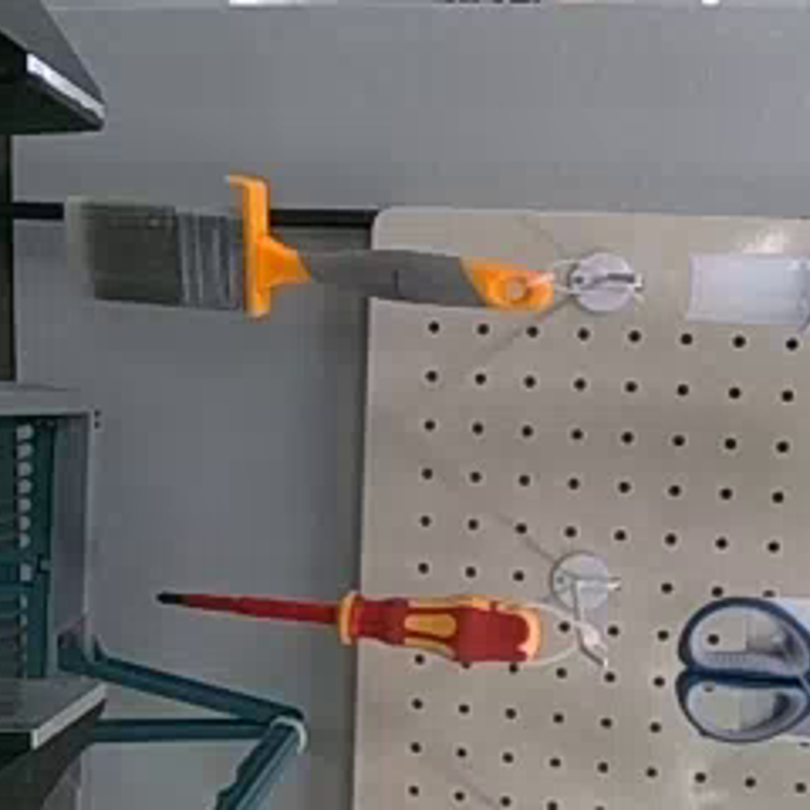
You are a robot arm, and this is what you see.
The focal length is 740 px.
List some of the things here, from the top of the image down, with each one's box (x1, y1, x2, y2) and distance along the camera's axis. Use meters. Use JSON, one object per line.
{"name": "clear plastic hook", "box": [547, 253, 645, 314], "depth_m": 0.411}
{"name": "clear plastic hook", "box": [530, 554, 621, 668], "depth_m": 0.430}
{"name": "red screwdriver", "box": [159, 591, 540, 665], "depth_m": 0.352}

